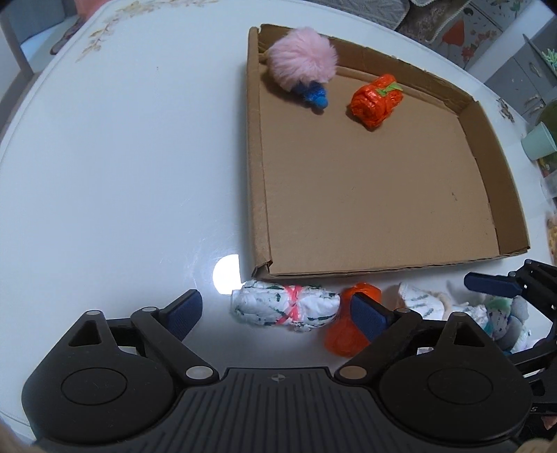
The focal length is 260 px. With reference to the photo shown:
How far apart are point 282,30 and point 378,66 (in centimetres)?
12.4

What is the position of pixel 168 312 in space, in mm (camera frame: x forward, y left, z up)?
(101, 47, -34)

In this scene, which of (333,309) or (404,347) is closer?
(404,347)

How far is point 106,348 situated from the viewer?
0.064m

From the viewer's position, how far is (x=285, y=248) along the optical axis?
0.638 feet

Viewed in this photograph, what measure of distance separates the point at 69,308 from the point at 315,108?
11.37 inches

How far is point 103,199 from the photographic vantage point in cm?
18.3

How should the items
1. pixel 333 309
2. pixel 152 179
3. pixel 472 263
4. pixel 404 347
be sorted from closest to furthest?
pixel 404 347 < pixel 333 309 < pixel 152 179 < pixel 472 263

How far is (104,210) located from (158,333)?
15.4 centimetres

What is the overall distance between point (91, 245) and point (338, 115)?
0.847 feet

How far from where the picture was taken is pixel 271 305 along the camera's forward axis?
0.156 m

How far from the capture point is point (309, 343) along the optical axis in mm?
179

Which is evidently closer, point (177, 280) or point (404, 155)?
point (177, 280)

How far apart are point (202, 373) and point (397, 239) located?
8.03 inches

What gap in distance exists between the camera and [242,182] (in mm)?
206

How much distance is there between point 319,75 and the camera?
0.635ft

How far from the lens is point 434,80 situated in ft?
0.825

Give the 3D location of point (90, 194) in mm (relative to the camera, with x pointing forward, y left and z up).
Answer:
(181, 163, 34)

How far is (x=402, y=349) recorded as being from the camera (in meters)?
0.072

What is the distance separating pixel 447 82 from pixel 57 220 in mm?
476

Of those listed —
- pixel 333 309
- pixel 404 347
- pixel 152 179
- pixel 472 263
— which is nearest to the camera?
pixel 404 347

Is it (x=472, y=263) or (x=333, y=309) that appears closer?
(x=333, y=309)

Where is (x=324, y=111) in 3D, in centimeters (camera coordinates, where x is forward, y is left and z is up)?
(23.4, -4.7, 12.2)
